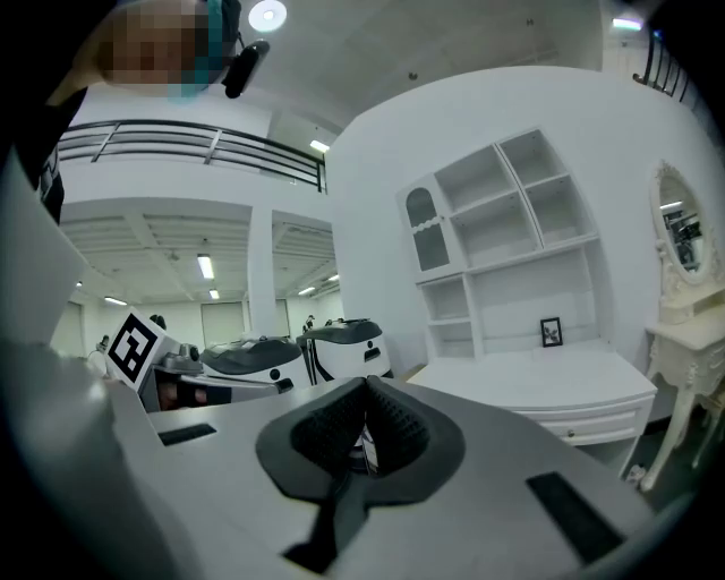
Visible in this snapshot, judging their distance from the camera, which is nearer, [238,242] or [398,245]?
[398,245]

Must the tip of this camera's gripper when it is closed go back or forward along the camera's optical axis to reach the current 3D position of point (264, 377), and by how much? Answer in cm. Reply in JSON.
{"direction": "forward", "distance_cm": 57.4}

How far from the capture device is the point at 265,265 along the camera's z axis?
149.0cm

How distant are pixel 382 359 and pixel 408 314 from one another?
426 millimetres

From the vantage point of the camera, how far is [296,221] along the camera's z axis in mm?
1945

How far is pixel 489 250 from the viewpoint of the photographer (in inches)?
36.81

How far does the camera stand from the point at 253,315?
4.420ft

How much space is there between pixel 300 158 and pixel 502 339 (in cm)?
348.5

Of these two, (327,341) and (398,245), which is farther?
(398,245)

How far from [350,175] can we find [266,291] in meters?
1.69

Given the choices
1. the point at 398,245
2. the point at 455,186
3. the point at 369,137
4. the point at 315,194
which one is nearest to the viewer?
the point at 455,186

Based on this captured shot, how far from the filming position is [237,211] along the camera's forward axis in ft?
4.78

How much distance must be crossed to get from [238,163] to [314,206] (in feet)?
3.84

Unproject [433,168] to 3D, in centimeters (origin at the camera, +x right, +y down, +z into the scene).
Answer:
(54.3, -100.1, 116.2)

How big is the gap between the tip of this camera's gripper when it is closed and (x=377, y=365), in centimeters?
121.4

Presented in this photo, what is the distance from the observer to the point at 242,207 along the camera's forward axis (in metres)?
1.44

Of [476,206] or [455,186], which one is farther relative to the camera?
[455,186]

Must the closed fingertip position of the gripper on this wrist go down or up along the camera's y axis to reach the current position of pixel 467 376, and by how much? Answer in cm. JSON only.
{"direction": "down", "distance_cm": 36.3}

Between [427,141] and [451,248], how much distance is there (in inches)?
43.64

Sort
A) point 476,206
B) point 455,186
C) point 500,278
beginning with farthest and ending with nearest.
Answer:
point 455,186
point 500,278
point 476,206

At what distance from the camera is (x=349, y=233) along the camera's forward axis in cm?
191.8

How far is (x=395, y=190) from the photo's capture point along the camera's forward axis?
1.44 metres

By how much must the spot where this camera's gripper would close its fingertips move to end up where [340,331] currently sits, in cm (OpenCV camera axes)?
(-17.0, 22.1, 103.4)

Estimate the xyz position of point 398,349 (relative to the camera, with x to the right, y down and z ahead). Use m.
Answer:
(0.282, 0.518, 1.463)

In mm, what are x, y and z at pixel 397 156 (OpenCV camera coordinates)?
(298, -1312, 1402)

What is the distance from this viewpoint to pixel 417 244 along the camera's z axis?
1.04m

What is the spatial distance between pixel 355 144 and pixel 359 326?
2278 millimetres
